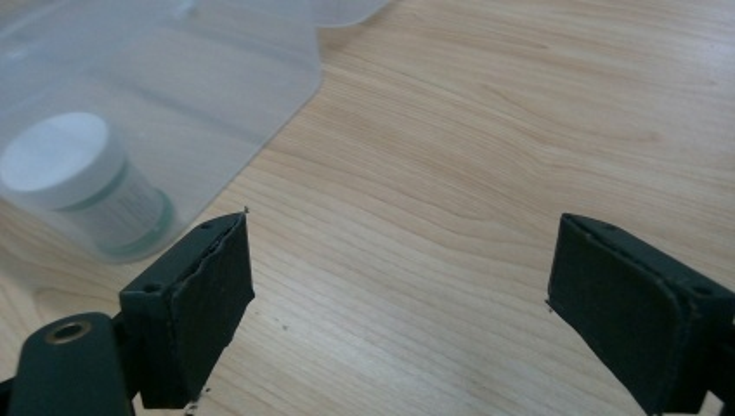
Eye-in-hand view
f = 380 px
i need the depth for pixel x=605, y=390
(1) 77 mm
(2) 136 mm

2

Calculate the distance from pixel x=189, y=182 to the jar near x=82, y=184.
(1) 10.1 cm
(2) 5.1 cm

2

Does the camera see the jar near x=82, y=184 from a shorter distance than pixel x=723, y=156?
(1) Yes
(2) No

1

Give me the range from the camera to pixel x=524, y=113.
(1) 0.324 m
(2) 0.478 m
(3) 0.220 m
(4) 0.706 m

3

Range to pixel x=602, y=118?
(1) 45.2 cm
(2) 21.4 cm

2

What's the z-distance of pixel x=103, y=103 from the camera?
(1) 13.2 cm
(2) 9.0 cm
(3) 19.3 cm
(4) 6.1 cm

1

